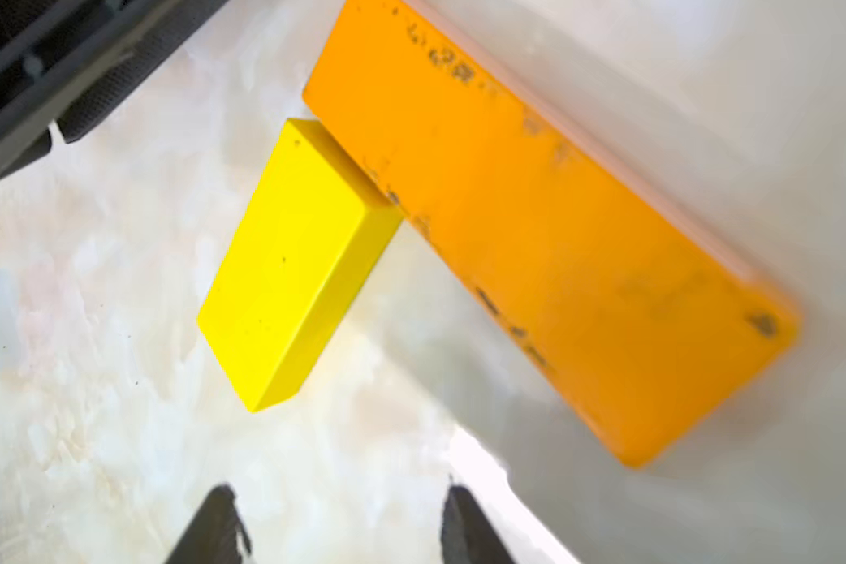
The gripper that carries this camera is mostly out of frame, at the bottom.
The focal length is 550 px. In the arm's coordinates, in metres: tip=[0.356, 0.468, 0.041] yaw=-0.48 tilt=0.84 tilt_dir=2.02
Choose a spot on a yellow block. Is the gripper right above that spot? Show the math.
Yellow block: at (319, 223)
Spot straight below the gripper: (429, 484)
Gap right in the image ≈ -0.017 m
Gap up in the image ≈ 0.050 m
Image right, in the arm's axes = (cos(yaw), sin(yaw)) = (cos(-0.48), sin(-0.48)) = (0.887, -0.462)
Image up, in the arm's axes = (-sin(yaw), cos(yaw)) = (0.462, 0.887)
Move = gap right × image right + gap up × image up = -0.017 × (0.887, -0.462) + 0.050 × (0.462, 0.887) = (0.008, 0.052) m
Target = tip + move = (0.356, 0.468) + (0.008, 0.052) = (0.364, 0.520) m
Distance to move = √(0.008² + 0.052²) = 0.053 m
Lined up (within 0.02 m)? 0.053 ≥ 0.02, so no
